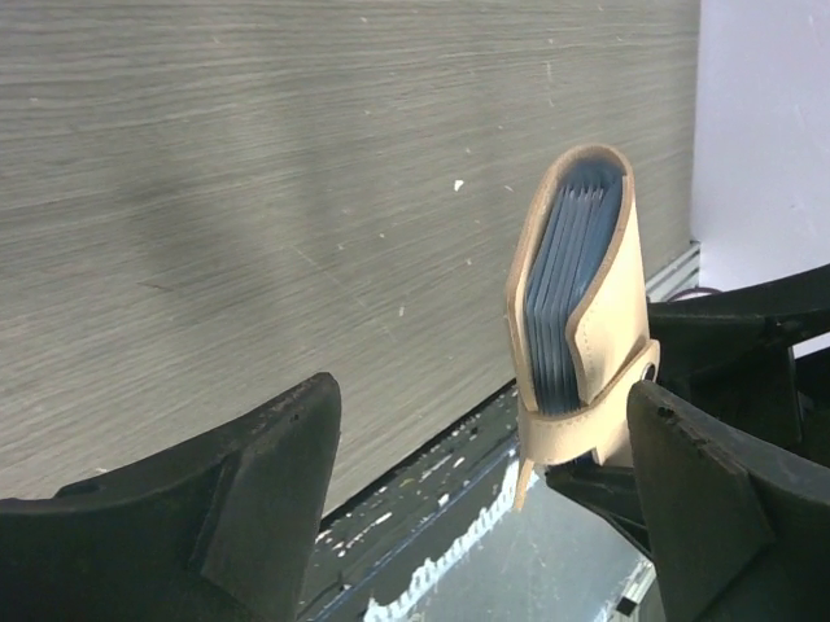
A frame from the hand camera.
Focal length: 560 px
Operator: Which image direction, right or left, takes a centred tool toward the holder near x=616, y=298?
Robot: right
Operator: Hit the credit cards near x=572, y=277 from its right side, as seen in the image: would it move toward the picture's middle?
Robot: yes
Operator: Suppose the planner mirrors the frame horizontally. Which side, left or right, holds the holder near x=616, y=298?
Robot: left
